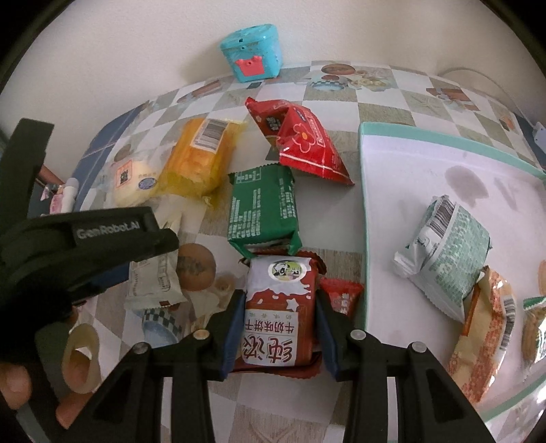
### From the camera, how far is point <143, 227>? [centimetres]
About 9.2 cm from the camera.

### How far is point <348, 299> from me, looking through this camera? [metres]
That's 0.112 m.

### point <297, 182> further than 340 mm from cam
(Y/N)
N

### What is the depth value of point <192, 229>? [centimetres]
Roughly 17.5 cm from the viewpoint.

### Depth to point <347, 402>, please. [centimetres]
Maybe 10.1 cm.

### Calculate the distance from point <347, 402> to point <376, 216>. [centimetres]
Straight line: 13.2 cm.

